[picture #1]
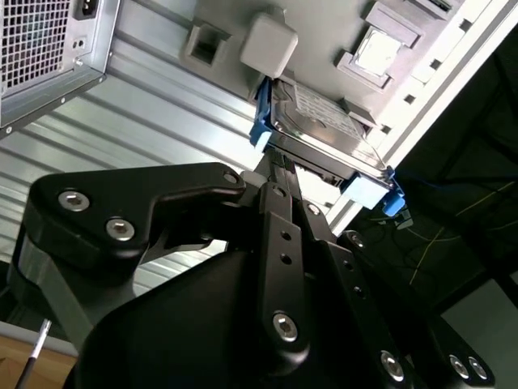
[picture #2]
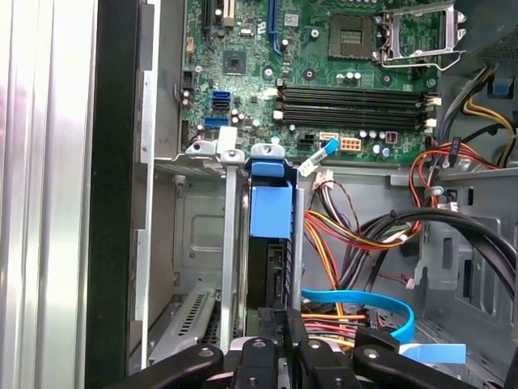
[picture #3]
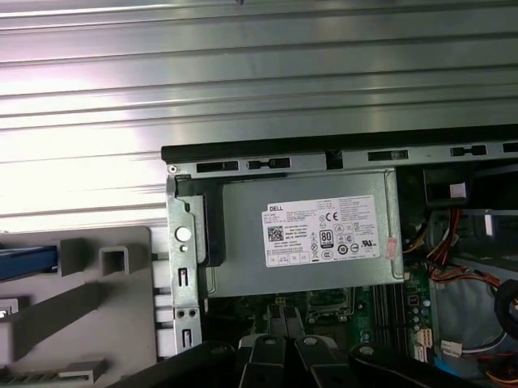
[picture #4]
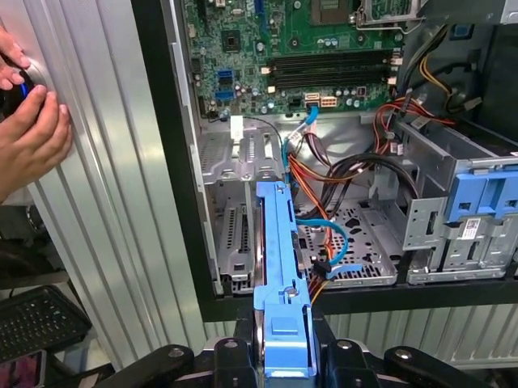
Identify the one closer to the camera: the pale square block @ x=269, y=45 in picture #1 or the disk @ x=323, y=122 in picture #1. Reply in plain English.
That would be the pale square block.
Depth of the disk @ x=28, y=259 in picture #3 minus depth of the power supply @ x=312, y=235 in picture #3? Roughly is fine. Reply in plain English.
Approximately 74 mm.
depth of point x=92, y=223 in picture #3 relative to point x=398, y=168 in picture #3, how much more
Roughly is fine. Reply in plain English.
147 mm farther.
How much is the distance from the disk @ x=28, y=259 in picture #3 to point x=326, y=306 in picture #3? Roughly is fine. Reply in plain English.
It comes to 299 mm.
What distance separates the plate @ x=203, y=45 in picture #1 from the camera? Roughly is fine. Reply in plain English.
Looks like 302 mm.
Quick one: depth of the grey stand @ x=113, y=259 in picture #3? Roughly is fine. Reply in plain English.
Somewhere near 341 mm.
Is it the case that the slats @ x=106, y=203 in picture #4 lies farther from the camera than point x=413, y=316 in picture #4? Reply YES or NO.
NO
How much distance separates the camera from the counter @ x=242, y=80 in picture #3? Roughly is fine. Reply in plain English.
381 mm from the camera.
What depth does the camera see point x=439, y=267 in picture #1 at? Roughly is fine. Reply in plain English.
Point x=439, y=267 in picture #1 sits about 1574 mm away.
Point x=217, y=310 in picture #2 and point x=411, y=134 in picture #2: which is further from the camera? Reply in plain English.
Point x=411, y=134 in picture #2 is the farther one.
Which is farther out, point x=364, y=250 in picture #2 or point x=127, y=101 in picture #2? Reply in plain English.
It would be point x=364, y=250 in picture #2.
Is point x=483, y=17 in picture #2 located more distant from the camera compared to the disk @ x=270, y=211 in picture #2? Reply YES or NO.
YES
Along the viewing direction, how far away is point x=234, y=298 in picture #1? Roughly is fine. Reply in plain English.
The camera is 76 mm from point x=234, y=298 in picture #1.
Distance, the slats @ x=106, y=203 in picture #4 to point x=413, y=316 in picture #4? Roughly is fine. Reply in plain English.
roughly 594 mm
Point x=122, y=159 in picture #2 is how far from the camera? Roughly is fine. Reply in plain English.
That's 150 mm.
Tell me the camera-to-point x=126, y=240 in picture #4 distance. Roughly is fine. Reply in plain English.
It's about 521 mm away.
